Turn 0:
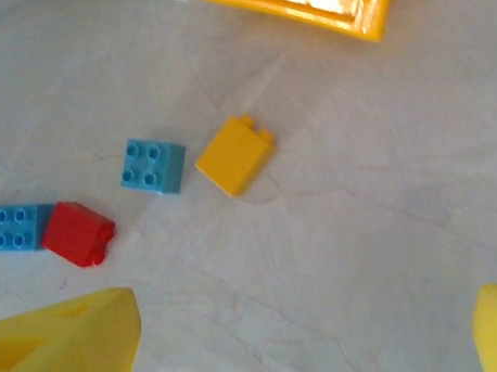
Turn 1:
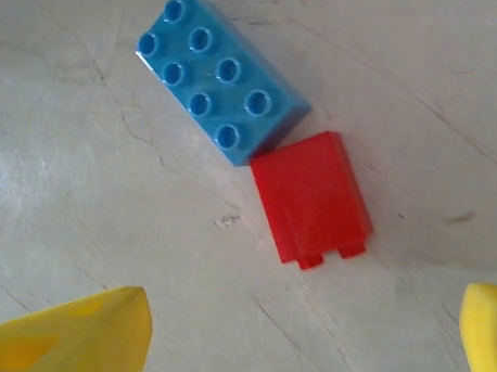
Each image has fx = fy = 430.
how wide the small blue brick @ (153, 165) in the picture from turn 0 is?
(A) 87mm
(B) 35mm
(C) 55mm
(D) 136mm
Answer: (B) 35mm
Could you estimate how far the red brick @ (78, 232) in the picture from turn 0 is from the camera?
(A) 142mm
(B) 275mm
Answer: (B) 275mm
